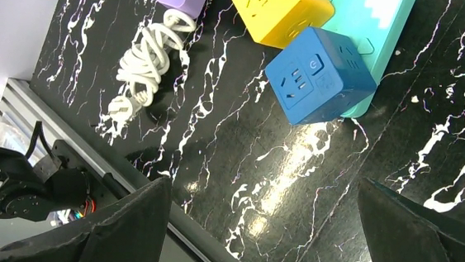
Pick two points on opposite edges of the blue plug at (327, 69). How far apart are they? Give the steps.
Real size ≈ 7.8 cm
Endpoints: (278, 97), (357, 53)
Size in pixels = √((357 - 278)² + (97 - 53)²) = 90 px
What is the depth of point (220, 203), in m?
0.40
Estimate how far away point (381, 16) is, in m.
0.28
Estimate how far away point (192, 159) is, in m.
0.42
